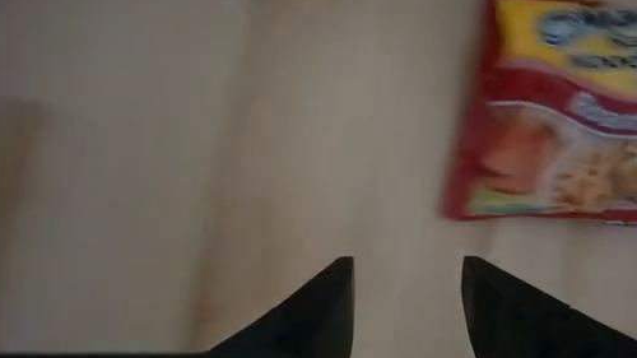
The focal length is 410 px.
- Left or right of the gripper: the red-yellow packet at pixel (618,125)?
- Going by the photo, right.
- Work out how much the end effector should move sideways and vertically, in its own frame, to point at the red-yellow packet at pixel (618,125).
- Move 3.8 in right and 1.1 in up.
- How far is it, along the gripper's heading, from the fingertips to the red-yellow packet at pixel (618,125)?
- About 3.4 in, forward only.
